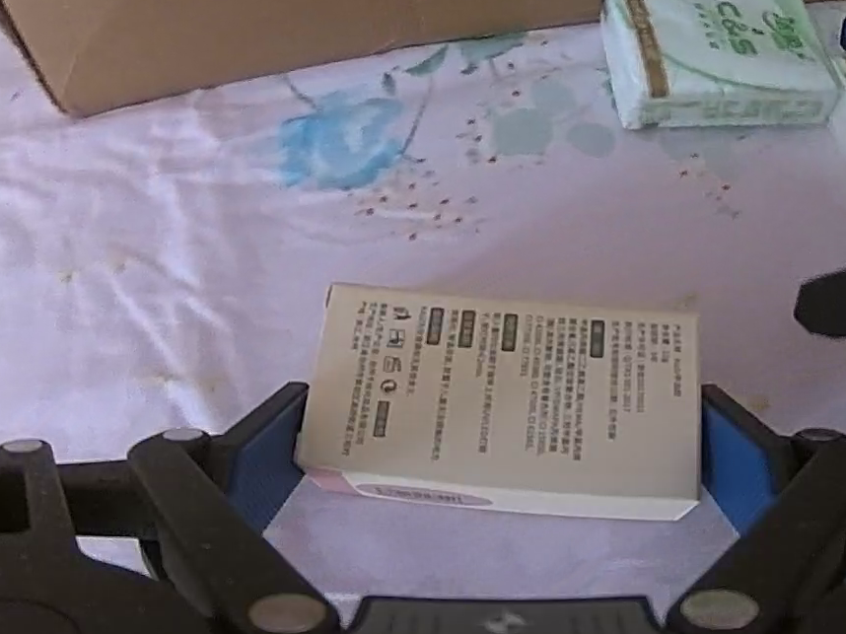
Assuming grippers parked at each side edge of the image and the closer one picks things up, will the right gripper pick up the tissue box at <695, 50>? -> yes
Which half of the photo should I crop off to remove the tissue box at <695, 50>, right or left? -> right
